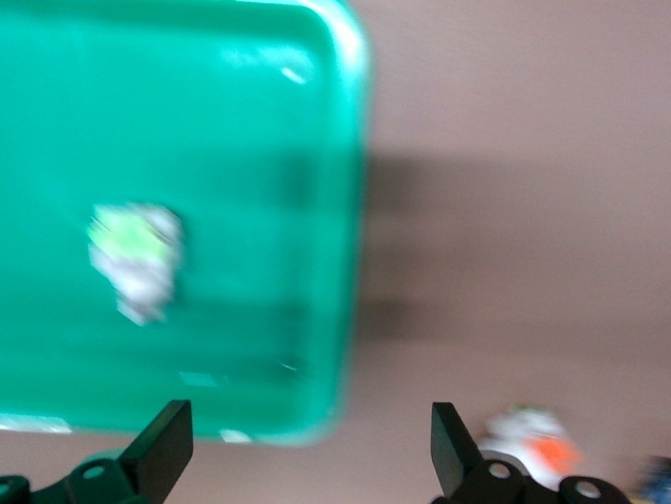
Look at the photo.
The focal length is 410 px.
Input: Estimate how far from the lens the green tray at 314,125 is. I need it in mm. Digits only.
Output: 221
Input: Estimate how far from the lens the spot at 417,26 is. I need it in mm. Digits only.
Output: 203
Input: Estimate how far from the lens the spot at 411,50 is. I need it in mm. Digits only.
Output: 207
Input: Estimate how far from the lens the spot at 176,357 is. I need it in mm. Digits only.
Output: 278
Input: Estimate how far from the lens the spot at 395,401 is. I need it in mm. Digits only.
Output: 287
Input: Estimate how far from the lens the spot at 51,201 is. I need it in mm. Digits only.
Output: 241
